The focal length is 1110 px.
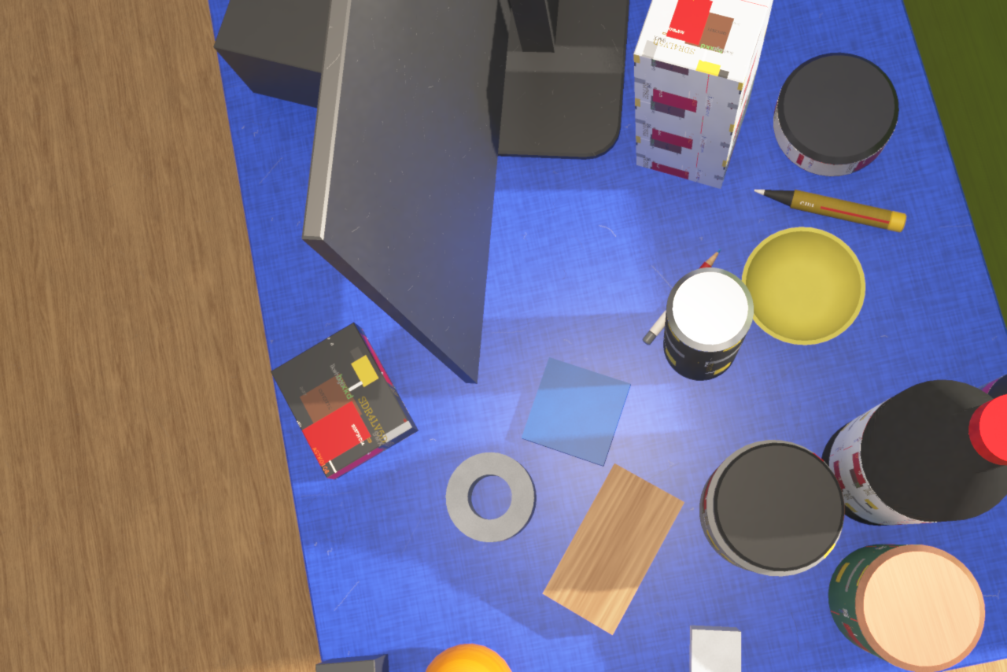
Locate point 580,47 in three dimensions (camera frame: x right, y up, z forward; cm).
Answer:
(5.9, 22.2, 85.0)

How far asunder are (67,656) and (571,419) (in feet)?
4.29

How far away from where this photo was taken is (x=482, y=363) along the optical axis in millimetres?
825

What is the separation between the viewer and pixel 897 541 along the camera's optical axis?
76.5 centimetres

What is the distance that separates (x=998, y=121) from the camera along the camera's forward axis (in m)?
1.24

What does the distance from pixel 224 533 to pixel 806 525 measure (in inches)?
51.28

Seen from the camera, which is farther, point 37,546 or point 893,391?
point 37,546

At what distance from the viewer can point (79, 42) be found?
1972 millimetres

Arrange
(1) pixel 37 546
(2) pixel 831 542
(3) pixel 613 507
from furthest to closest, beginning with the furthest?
1. (1) pixel 37 546
2. (3) pixel 613 507
3. (2) pixel 831 542

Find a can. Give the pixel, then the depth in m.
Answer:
(706, 323), 0.675 m

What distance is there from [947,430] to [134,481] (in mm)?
1529

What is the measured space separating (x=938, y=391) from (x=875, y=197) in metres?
0.27

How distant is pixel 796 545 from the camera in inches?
25.67

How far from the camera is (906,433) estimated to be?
1.880 ft

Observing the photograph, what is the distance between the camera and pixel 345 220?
41.6cm

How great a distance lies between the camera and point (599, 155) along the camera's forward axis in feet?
2.75

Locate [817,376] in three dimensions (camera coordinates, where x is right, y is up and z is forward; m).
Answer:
(0.225, -0.029, 0.793)
